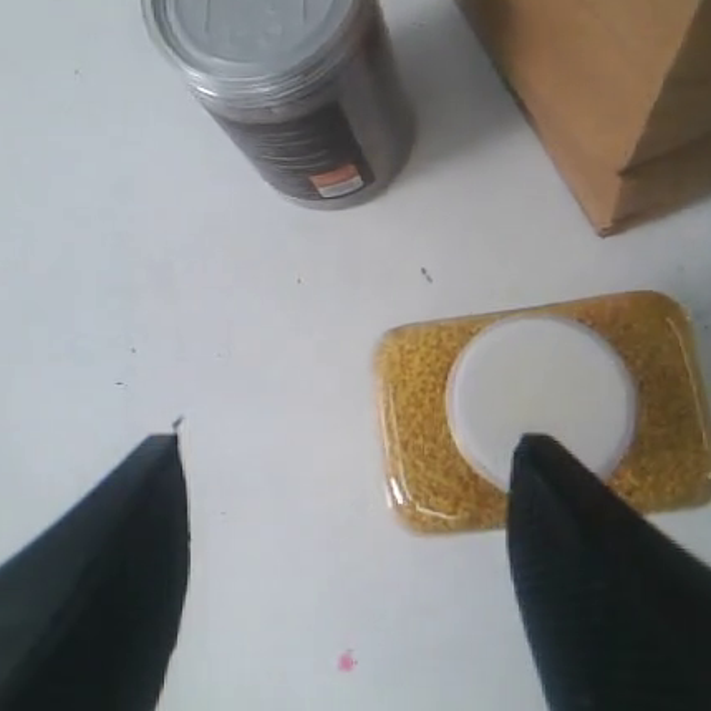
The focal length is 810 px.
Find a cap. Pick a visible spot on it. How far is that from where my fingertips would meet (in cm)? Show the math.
Where the fingertips would meet: pixel (348, 494), depth ≈ 12.0 cm
Cap: pixel (536, 375), depth ≈ 17.4 cm
Ahead = object depth − fingertip depth = 17.4 − 12.0 = 5.4 cm
Right of the fingertips ≈ 4.1 cm
Down from the fingertips ≈ -1.1 cm
Distance = √(ahead² + right² + down²) = √(5.4² + 4.1² + (-1.1)²) = 6.9 cm
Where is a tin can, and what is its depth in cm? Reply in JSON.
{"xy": [261, 5], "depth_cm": 25.8}
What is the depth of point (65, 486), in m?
0.36
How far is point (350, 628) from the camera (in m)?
0.32
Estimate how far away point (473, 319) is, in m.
0.20
